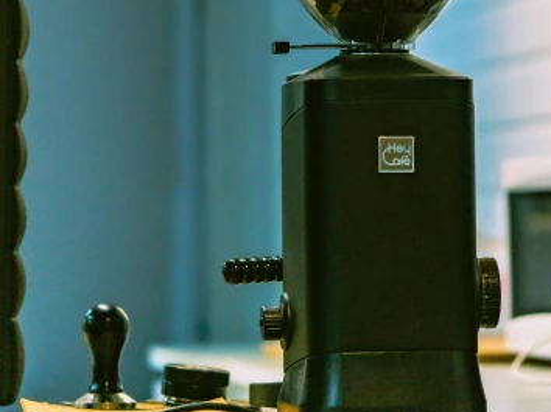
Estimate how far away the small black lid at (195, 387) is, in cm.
231.8
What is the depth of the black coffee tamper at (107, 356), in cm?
226.8
